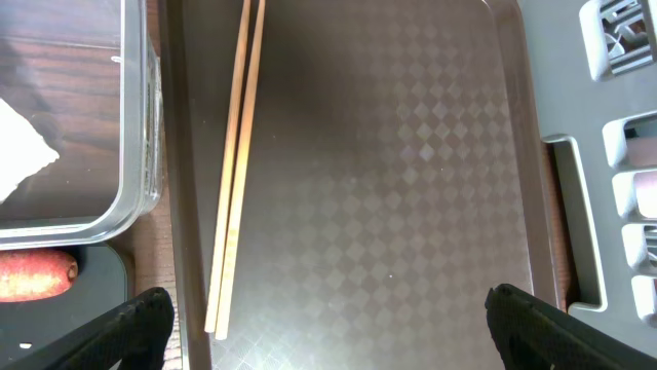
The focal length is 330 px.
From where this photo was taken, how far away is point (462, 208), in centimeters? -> 28.1
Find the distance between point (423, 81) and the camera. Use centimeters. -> 28.0
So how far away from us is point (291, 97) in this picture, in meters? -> 0.248
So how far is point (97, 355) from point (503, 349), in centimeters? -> 9.6
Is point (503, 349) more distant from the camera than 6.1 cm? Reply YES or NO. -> YES
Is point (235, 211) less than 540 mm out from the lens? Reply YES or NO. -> YES
